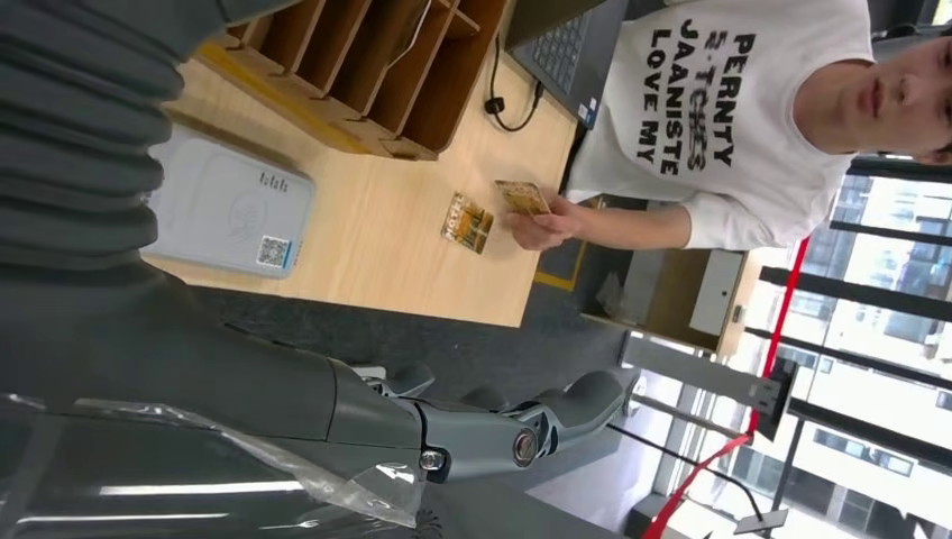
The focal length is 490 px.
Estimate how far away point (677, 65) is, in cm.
84.1
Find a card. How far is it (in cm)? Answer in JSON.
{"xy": [467, 224], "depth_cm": 58.5}
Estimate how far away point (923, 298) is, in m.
4.180
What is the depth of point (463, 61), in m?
0.372
